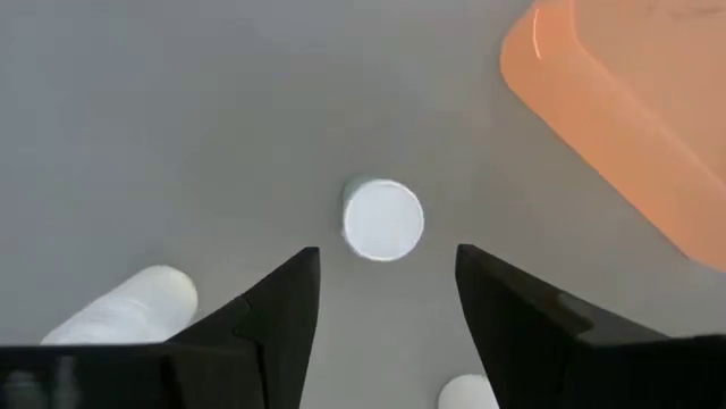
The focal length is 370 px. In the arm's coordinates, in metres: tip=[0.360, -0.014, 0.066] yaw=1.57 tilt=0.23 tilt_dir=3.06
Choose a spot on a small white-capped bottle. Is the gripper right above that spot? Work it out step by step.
Small white-capped bottle: at (385, 219)
Going straight down, the gripper lands at: (395, 253)
Gap right in the picture ≈ -0.003 m
Gap up in the picture ≈ 0.012 m
Picture right, in the arm's axes = (cos(yaw), sin(yaw)) = (cos(1.57), sin(1.57)) = (0.001, 1.000)
Picture up, in the arm's axes = (-sin(yaw), cos(yaw)) = (-1.000, 0.001)
Move = gap right · picture right + gap up · picture up = -0.003 · (0.001, 1.000) + 0.012 · (-1.000, 0.001) = (-0.012, -0.003) m
Goal = tip + move = (0.360, -0.014) + (-0.012, -0.003) = (0.348, -0.017) m
Distance to move = √((-0.012)² + (-0.003)²) = 0.012 m
Lined up (within 0.02 m)? 0.012 < 0.02, so yes
